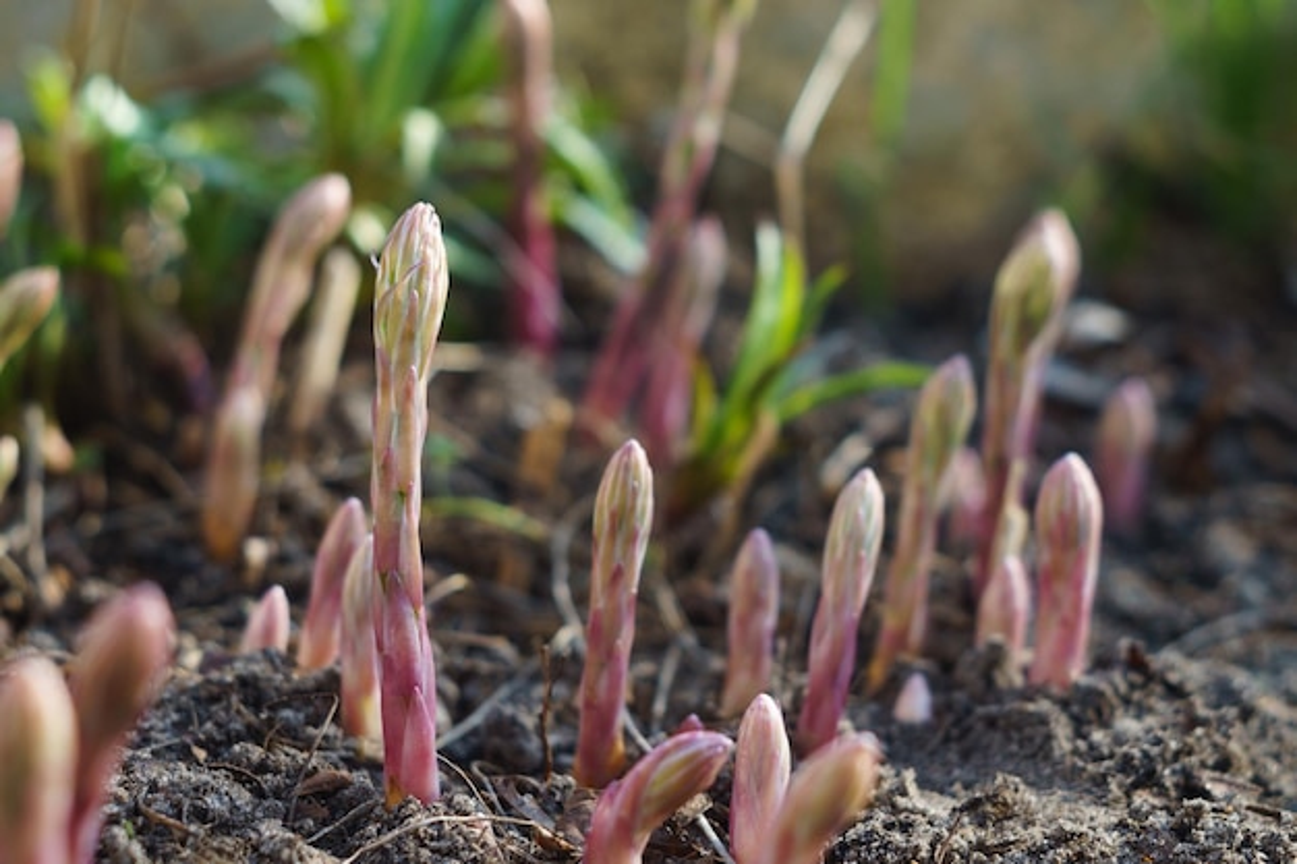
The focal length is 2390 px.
[request] What's the real length of the asparagus sprout at pixel (405, 498), longest dimension?
(A) 10.2 cm (B) 20.3 cm (C) 14.4 cm (D) 7.2 cm
[reply] A
[request] Which is nearest the camera out of the green leaf at pixel (850, 386) and the asparagus sprout at pixel (405, 498)?
(A) the asparagus sprout (B) the green leaf
[reply] A
[request] what's the real distance the asparagus sprout at pixel (405, 498) to the green leaf at pixel (850, 386)
(A) 18.5 cm (B) 5.5 cm (C) 10.1 cm
[reply] A
